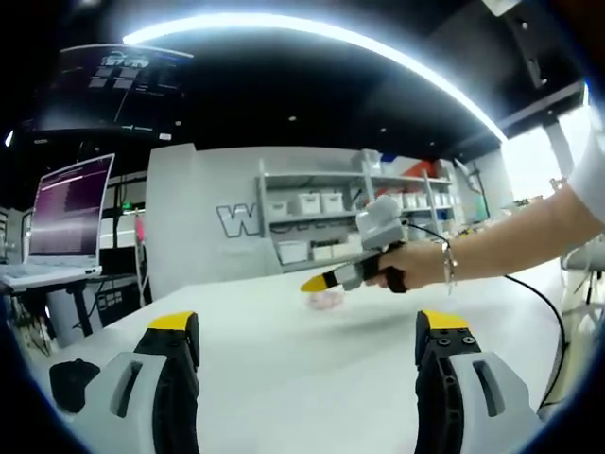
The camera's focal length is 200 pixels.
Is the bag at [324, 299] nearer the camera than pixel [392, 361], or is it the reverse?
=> pixel [392, 361]
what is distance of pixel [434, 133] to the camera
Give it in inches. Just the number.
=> 127
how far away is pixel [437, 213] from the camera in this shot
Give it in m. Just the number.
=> 3.67
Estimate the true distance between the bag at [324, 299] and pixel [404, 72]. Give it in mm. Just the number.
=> 2927
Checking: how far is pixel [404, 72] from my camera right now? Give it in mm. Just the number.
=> 1847
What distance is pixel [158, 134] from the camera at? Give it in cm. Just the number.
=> 34
